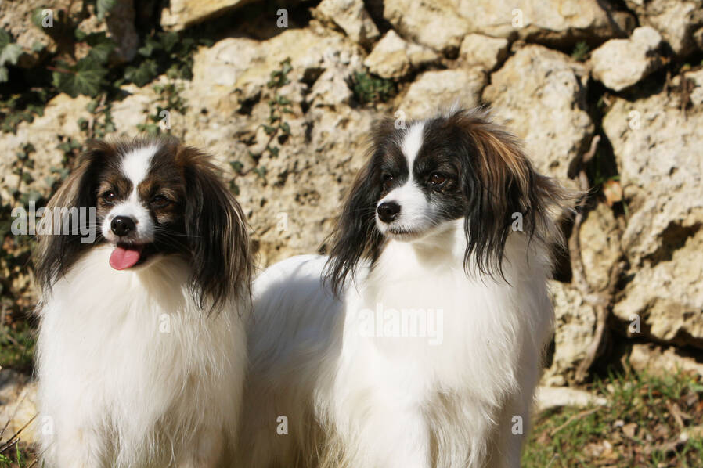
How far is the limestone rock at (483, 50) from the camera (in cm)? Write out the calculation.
Opposite edges: (459, 48), (506, 56)
True size ≈ 33.6 cm
Size in pixels = sqrt((506 - 459)^2 + (56 - 48)^2) = 48 px
Focal length ≈ 1040 px
Distance from the camera = focal length * true size / size in pixels = 1040 * 33.6 / 48 = 728.0 cm
